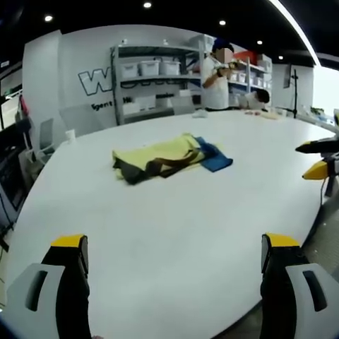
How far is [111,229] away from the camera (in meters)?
0.236

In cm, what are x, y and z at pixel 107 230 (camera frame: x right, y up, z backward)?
(-11.0, -10.7, -23.3)

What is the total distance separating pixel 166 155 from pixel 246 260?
1.221 ft

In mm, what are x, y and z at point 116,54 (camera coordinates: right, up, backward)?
(-776, 1597, -1550)

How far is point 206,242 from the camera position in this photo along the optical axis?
0.201m

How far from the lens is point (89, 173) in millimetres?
425

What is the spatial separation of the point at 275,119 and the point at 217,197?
130.8 centimetres

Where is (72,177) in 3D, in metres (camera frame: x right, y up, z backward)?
(-0.314, -0.026, -0.411)

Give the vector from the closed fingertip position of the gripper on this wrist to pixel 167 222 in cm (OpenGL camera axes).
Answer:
(-1.0, -4.1, -12.1)

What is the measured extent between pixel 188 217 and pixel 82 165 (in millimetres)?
434

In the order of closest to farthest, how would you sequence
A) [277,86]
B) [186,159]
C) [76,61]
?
[186,159] < [76,61] < [277,86]

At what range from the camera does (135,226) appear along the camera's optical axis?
24.2 centimetres

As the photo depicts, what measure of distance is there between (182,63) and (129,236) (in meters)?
3.406

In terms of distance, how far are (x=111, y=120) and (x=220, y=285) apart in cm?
278.8

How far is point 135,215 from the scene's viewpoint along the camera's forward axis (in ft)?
0.870

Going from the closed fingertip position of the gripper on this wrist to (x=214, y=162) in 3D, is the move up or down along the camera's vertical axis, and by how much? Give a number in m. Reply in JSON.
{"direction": "up", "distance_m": 0.069}

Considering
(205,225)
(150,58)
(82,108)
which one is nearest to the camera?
(205,225)

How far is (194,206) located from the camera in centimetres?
27.5

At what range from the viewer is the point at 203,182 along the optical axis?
13.42 inches

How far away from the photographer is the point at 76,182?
383mm

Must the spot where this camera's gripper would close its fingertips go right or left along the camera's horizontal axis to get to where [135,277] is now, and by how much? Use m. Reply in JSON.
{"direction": "left", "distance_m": 0.052}

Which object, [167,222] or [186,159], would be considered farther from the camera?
[186,159]

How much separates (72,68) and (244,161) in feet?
9.456

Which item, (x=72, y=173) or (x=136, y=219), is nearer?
(x=136, y=219)

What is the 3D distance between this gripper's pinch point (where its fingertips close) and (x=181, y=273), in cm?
9.3

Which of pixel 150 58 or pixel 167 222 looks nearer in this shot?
pixel 167 222

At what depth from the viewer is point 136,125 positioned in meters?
1.011
